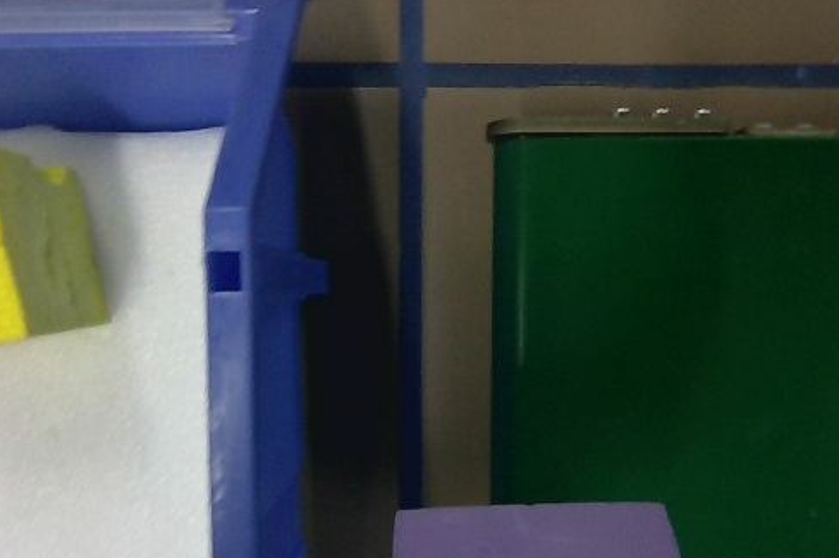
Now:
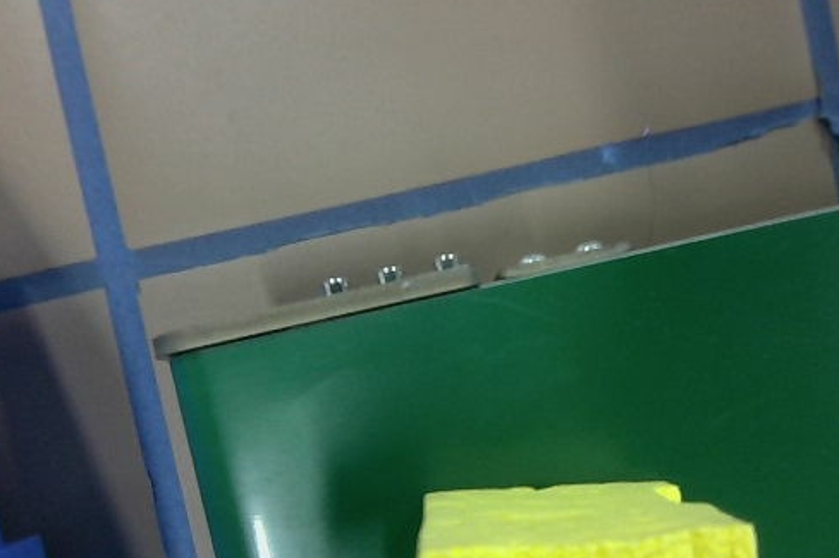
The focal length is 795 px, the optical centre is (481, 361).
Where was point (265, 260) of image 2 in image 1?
[526, 94]
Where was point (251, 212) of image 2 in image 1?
[524, 54]
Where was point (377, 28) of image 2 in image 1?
out of view
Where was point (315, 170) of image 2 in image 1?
[579, 32]
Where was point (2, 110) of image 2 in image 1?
out of view
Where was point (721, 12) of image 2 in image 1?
out of view
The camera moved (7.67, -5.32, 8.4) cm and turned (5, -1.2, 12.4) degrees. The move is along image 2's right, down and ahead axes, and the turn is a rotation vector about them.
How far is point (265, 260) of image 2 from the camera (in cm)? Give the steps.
In image 1: (526, 94)
Lens distortion: small
With the camera's turn undone = (526, 94) rotated by (-5, 1.2, -12.4) degrees = (492, 163)
Disparity in x = 492 − 265 = 227 px
Pixels from centre = 492 − 481 = 11 px
Depth = (focal length × move right − pixels from centre × move ahead) ÷ disparity = (795 × 7.67 − 11 × 8.4) ÷ 227 = (6097.65 − 92.4) ÷ 227 = 6005.25 ÷ 227 = 26.5 cm
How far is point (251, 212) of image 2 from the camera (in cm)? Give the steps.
In image 1: (524, 54)
Lens distortion: small
With the camera's turn undone = (524, 54) rotated by (-5, 1.2, -12.4) degrees = (481, 127)
Disparity in x = 481 − 251 = 230 px
Pixels from centre = 481 − 481 = 0 px
Depth = (focal length × move right − pixels from centre × move ahead) ÷ disparity = (795 × 7.67 − 0 × 8.4) ÷ 230 = (6097.65 − 0) ÷ 230 = 6097.65 ÷ 230 = 26.5 cm
